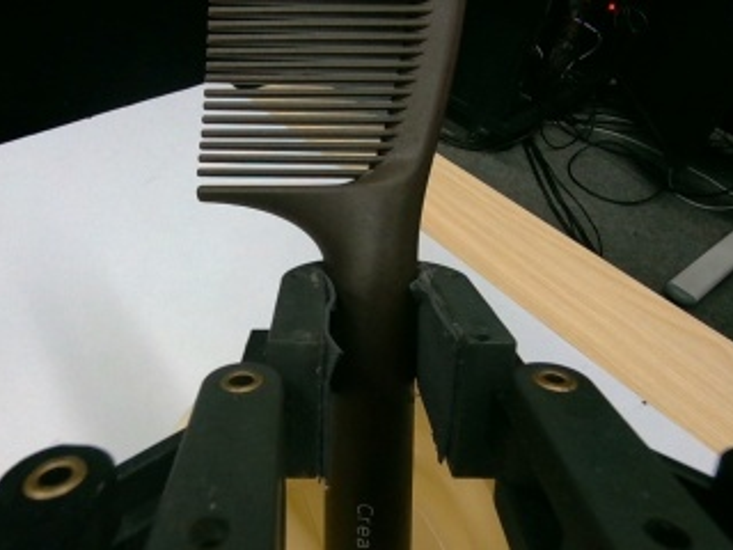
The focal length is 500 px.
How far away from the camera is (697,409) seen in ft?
0.89

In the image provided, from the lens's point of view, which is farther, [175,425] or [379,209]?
[175,425]

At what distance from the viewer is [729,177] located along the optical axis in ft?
4.99

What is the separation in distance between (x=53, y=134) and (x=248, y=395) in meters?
0.39

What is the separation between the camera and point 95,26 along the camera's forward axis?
0.47m

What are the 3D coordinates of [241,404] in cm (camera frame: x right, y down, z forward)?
(-1.6, 1.7, 6.4)

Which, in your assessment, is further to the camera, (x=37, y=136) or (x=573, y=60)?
(x=573, y=60)

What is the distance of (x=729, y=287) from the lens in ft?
4.04

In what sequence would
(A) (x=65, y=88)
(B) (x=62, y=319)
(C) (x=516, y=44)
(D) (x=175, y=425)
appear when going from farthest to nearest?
(C) (x=516, y=44), (A) (x=65, y=88), (B) (x=62, y=319), (D) (x=175, y=425)

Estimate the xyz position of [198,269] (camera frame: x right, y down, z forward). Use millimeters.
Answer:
(-97, -3, 280)

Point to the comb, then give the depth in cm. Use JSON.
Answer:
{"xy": [383, 173], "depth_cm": 8.7}

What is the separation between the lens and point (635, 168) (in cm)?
153.8

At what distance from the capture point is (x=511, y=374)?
0.239 feet

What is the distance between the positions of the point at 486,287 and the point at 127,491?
255 millimetres

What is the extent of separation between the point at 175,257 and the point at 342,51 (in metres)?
0.23

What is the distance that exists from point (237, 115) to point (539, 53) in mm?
1575

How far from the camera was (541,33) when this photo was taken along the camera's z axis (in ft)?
4.59

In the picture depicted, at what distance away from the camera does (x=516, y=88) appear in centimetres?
147.0
